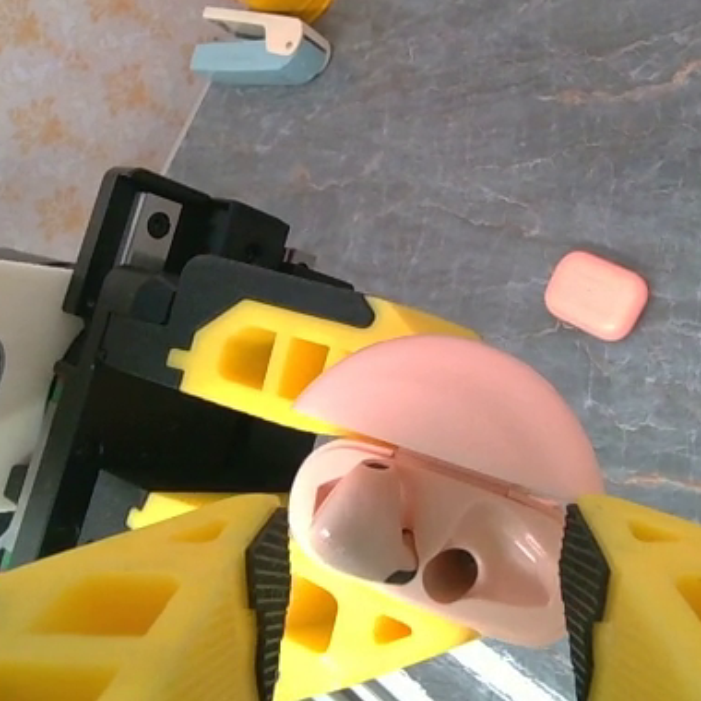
- To get my fingers lined up with the charging case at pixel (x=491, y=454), which way and how far do I move sideways, in inches?
- 0.4 inches right.
- To get my fingers lined up with the earbud at pixel (x=360, y=537), which way and how far do I move sideways, in inches?
- 0.4 inches left.
- tool tip to the lid at pixel (x=449, y=399), distance please
Report lengths in inches.
- 0.8 inches.
- How far forward along the tool axis does the earbud at pixel (x=360, y=537) sit relative to the gripper's fingertips, in inches?
- 0.3 inches.
- The charging case — how far ahead of the fingertips along the approach axis, in inches?
- 0.6 inches.
